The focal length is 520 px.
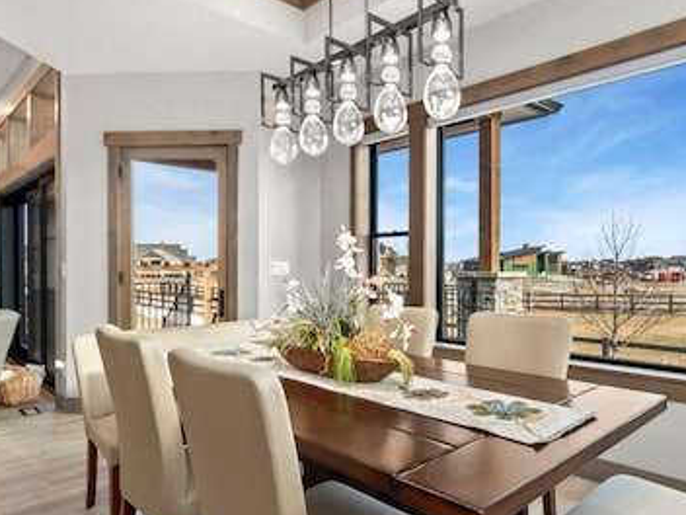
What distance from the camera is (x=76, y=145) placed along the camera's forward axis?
171 inches

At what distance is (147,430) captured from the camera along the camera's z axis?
5.31 ft

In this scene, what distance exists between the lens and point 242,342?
278cm

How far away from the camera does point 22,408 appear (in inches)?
170

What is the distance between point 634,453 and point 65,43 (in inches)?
174

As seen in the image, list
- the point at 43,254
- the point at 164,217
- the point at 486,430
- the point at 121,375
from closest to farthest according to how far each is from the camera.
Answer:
the point at 486,430 → the point at 121,375 → the point at 164,217 → the point at 43,254

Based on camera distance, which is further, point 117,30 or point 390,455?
point 117,30

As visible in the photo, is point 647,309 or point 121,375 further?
point 647,309

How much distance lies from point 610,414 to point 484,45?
2.58m

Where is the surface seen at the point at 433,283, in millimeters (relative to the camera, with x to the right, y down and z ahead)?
(681, 204, 3739)

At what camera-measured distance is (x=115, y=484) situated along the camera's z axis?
2.10 m

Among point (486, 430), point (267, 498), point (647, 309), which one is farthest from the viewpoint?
point (647, 309)

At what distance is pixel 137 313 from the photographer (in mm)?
4325

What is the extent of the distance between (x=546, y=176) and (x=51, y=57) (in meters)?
3.71

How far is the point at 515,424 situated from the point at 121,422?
1297 mm

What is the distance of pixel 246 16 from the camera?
343cm

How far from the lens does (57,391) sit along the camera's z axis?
14.2 ft

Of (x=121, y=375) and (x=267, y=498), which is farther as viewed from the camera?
(x=121, y=375)

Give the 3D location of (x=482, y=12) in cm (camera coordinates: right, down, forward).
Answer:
(85, -145, 312)

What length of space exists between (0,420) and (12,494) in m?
1.56

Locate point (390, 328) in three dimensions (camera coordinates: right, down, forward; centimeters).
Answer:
(27, 40, 278)

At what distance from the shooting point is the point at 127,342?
1.57 meters

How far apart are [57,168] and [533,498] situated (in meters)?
4.50
